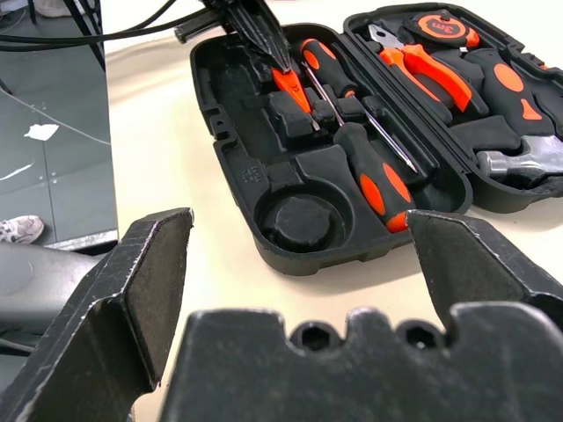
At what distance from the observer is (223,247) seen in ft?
0.699

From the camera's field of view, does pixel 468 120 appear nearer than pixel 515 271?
No

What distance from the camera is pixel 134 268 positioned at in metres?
0.063

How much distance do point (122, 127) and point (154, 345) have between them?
0.258 metres

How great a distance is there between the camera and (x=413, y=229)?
3.99 inches

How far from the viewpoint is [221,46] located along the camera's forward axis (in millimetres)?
313

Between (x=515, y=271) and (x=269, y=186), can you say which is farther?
(x=269, y=186)

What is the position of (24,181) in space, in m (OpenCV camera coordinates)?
(-0.917, -0.103, 1.234)

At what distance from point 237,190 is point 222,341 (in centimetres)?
16.5

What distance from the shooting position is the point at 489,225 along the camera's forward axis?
7.5 centimetres

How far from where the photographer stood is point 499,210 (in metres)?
0.227

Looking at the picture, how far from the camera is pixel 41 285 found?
0.340 m

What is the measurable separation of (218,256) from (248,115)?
0.129 metres

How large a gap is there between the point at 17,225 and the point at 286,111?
1.161 meters

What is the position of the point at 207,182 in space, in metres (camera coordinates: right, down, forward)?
(-0.051, -0.020, 0.246)

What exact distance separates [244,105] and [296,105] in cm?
4.9

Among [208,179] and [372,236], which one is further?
[208,179]

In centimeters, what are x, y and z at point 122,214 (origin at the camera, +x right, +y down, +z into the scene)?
(-10.4, 0.2, 23.0)

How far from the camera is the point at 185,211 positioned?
102 millimetres

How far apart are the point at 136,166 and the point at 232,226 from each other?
94 mm

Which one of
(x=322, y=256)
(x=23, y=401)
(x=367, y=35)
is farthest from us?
(x=367, y=35)

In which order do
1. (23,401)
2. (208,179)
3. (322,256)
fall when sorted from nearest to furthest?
1. (23,401)
2. (322,256)
3. (208,179)

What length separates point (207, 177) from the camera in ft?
0.815
